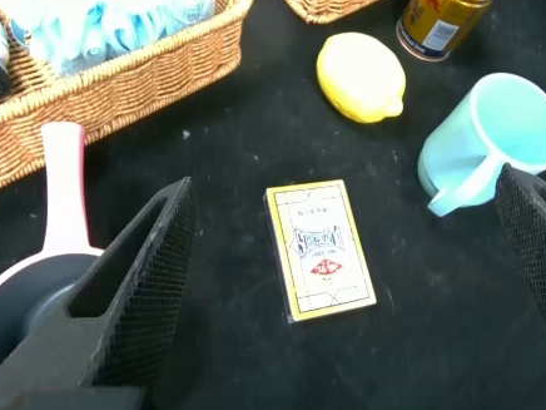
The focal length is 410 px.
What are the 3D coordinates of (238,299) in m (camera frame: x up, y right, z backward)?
(-0.065, -0.023, -0.284)

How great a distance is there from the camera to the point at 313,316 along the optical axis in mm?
271

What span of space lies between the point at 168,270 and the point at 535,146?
0.30 m

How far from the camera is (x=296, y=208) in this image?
0.30 meters

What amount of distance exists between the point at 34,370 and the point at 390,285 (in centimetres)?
27.1

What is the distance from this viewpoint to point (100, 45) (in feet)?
0.86

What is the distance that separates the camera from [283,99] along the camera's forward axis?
356 mm

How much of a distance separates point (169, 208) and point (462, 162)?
0.808 ft

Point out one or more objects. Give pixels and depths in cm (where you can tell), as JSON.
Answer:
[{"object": "mug", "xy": [497, 132]}, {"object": "box", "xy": [319, 248], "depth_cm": 29.0}]

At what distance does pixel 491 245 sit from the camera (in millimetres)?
332

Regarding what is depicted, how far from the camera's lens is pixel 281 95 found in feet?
1.17

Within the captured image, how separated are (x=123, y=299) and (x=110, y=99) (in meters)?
0.24

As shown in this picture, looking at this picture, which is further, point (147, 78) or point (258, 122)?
point (258, 122)

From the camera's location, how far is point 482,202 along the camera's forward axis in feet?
1.05

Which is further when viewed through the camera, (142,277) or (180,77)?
(180,77)

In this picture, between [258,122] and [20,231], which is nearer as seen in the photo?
[20,231]

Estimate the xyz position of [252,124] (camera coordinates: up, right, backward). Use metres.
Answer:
(0.067, -0.016, -0.341)

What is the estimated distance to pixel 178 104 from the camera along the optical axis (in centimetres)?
33.6
